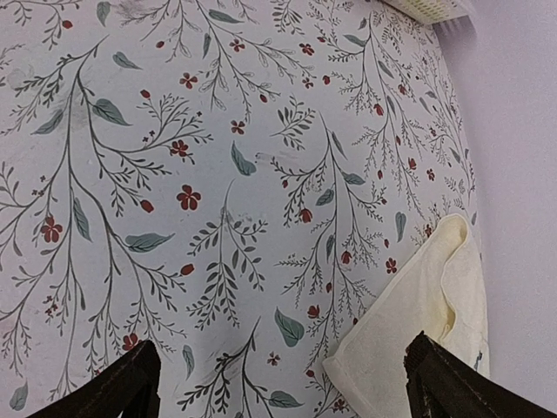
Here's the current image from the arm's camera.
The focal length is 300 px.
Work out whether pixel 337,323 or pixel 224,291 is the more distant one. pixel 337,323
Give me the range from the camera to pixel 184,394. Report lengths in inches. 6.5 inches from the camera.
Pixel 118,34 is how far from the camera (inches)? About 7.3 inches from the camera.
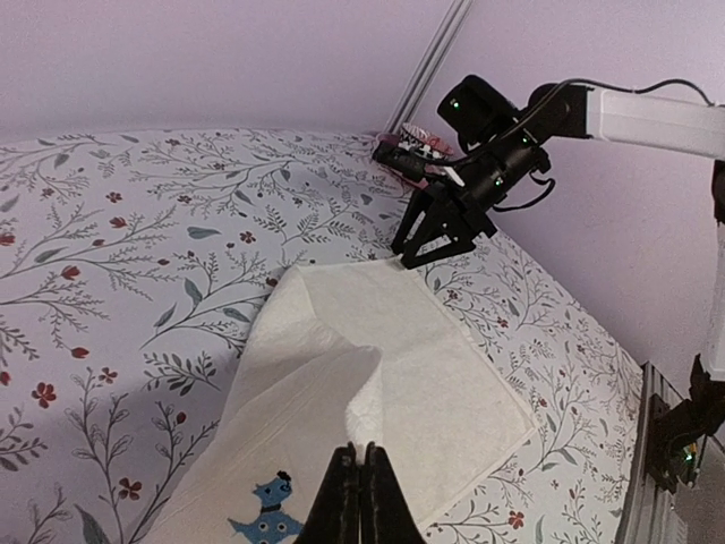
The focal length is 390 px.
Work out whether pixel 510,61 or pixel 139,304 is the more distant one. pixel 510,61
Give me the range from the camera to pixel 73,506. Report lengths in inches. 5.5 inches from the camera.
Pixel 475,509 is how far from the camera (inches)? About 9.6 inches from the camera.
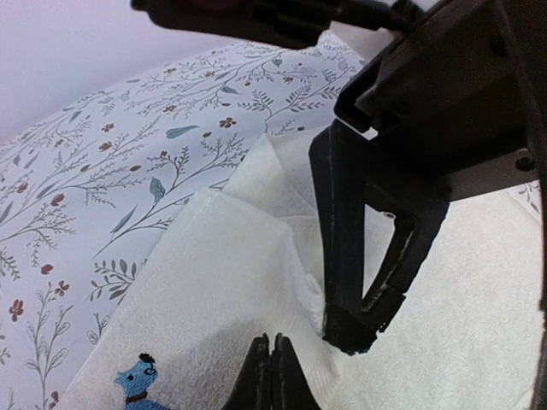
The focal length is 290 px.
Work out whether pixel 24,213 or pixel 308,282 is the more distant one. pixel 24,213
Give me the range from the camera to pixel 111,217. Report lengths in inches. 7.6 inches from the camera.
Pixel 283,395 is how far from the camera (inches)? About 2.3 inches from the camera.
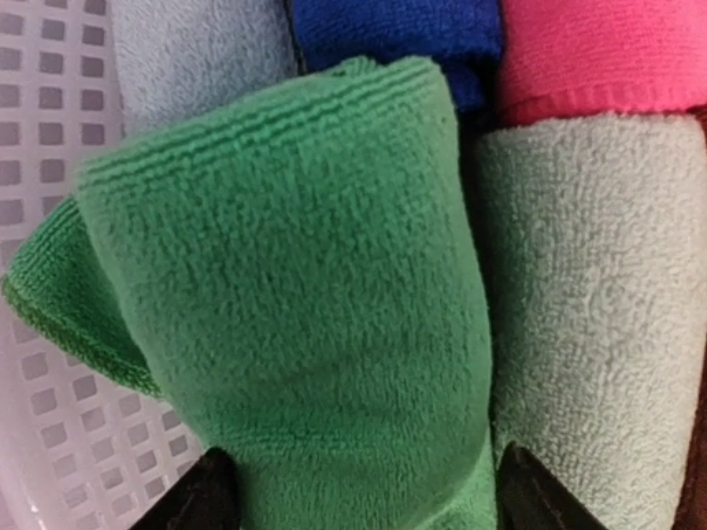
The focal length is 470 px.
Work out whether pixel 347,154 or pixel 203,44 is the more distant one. pixel 203,44
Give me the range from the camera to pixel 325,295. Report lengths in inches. 2.8 inches from the camera.
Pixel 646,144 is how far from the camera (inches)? About 2.8 inches from the camera.
